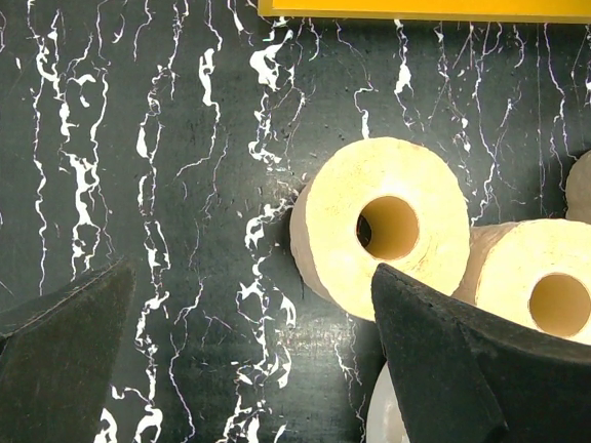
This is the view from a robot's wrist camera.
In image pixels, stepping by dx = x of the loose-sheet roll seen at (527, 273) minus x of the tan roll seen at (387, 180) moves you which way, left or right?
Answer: right
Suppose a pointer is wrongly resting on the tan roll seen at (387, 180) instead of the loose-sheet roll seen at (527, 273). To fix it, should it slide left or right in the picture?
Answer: right
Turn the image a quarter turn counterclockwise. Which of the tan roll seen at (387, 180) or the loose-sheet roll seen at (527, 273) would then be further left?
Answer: the tan roll
